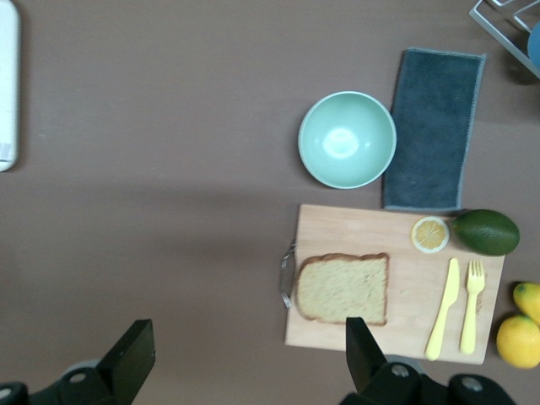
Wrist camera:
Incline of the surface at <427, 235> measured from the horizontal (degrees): 2
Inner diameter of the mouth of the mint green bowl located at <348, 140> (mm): 127
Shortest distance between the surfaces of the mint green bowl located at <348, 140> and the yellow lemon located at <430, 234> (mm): 105
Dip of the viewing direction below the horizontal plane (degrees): 82
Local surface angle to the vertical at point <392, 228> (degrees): 90
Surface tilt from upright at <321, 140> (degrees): 71
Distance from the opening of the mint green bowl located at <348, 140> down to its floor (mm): 37
